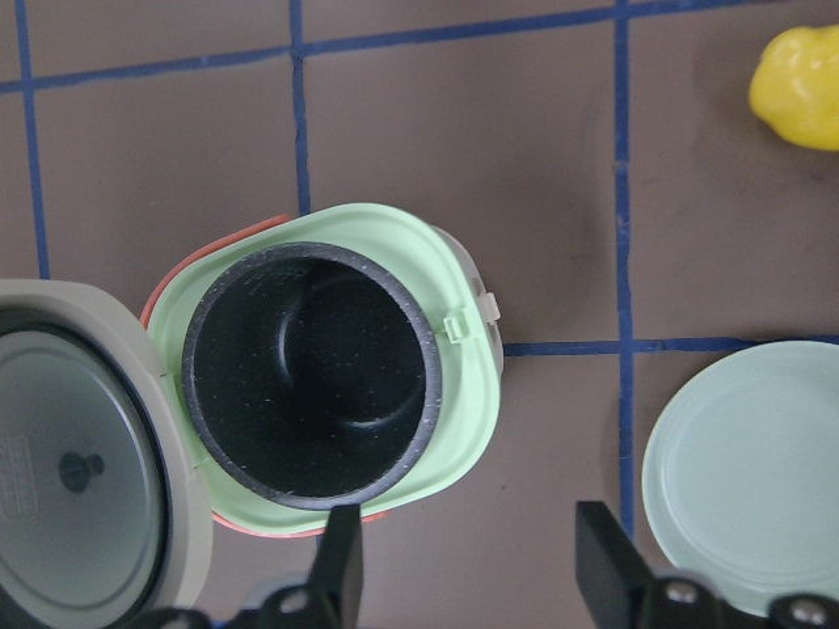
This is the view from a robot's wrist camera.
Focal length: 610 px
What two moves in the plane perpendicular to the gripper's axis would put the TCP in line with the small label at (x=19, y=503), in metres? Move 0.230 m to the left and 0.058 m down.
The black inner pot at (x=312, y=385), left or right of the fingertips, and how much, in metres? Estimate: 0.091 m to the left.
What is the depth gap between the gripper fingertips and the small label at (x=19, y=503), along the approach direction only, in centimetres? About 16.0 cm, forward only.
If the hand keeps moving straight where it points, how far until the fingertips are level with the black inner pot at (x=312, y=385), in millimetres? About 270 mm, forward only.
